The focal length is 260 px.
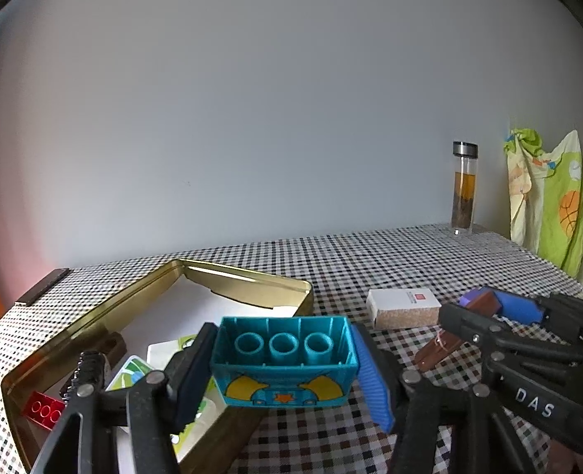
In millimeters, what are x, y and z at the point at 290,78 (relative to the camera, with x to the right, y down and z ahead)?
(0, -295, 402)

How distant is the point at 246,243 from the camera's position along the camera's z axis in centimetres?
48.1

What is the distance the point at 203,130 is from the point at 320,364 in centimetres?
43.8

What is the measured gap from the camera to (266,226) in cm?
48.8

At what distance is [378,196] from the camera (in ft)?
1.637

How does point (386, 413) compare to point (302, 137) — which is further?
point (302, 137)

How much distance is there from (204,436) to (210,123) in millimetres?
456

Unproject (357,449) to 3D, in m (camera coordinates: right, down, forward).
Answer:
(0.045, 0.134, 0.115)

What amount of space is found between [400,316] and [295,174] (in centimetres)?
32.5

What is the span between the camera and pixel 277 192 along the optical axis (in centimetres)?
47.0

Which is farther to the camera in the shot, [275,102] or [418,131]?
[418,131]

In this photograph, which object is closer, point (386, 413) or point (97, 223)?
point (386, 413)

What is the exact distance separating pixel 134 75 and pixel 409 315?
1.948 feet

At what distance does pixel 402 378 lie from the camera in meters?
0.068

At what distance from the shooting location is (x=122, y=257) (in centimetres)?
45.9

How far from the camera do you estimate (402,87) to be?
1.405 feet

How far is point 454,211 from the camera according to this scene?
488 mm
